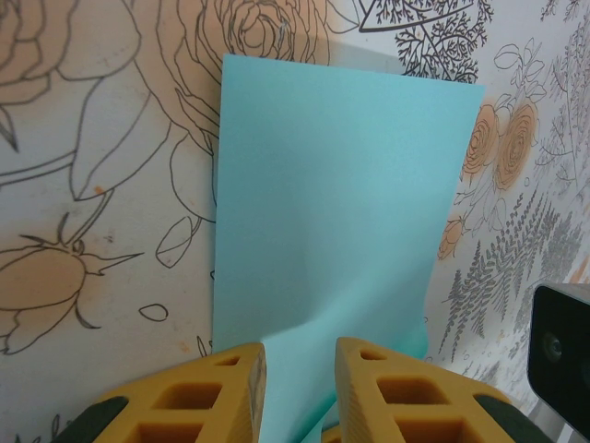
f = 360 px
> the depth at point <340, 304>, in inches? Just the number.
4.3
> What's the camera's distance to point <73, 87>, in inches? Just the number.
2.0
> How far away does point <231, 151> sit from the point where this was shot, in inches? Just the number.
2.7
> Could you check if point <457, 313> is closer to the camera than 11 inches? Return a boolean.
true
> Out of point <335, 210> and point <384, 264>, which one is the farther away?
point <384, 264>
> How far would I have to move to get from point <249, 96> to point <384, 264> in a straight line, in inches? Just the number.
2.9
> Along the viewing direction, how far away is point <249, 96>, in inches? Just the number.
2.6
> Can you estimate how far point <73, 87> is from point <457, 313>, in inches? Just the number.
7.4
